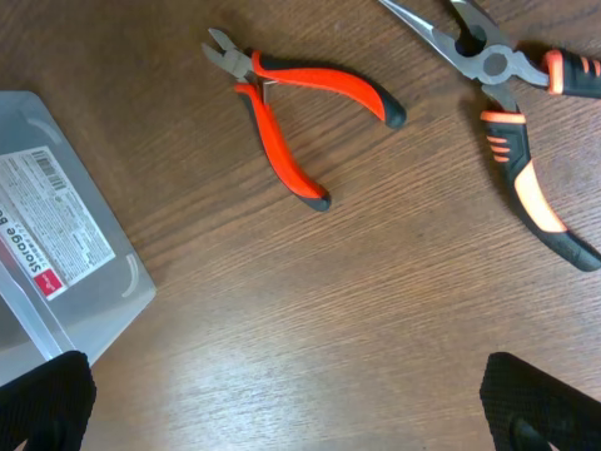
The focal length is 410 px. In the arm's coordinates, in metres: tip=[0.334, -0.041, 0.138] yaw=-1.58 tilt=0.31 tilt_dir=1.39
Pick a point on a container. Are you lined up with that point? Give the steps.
Container: pixel (54, 290)
Spot straight below the gripper: (368, 192)
Error right in the image ~ -0.153 m
Error up in the image ~ -0.045 m
Image right, in the arm's axes = (cos(yaw), sin(yaw)) = (cos(-1.58), sin(-1.58)) = (-0.009, -1.000)
Image up, in the arm's axes = (-sin(yaw), cos(yaw)) = (1.000, -0.009)
Move = error right * image right + error up * image up = -0.153 * (-0.009, -1.000) + (-0.045) * (1.000, -0.009) = (-0.044, 0.153) m
Goal = tip + move = (0.334, -0.041) + (-0.044, 0.153) = (0.290, 0.112) m
Distance to move = sqrt((-0.044)**2 + 0.153**2) = 0.159 m
Lined up (within 0.02 m)? 0.159 >= 0.02, so no
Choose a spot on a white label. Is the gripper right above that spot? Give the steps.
White label: pixel (20, 188)
Spot straight below the gripper: (368, 192)
Error right in the image ~ -0.184 m
Error up in the image ~ 0.003 m
Image right, in the arm's axes = (cos(yaw), sin(yaw)) = (cos(-1.58), sin(-1.58)) = (-0.009, -1.000)
Image up, in the arm's axes = (-sin(yaw), cos(yaw)) = (1.000, -0.009)
Move = error right * image right + error up * image up = -0.184 * (-0.009, -1.000) + 0.003 * (1.000, -0.009) = (0.005, 0.184) m
Goal = tip + move = (0.334, -0.041) + (0.005, 0.184) = (0.339, 0.143) m
Distance to move = sqrt(0.005**2 + 0.184**2) = 0.184 m
Lined up (within 0.02 m)? 0.184 >= 0.02, so no
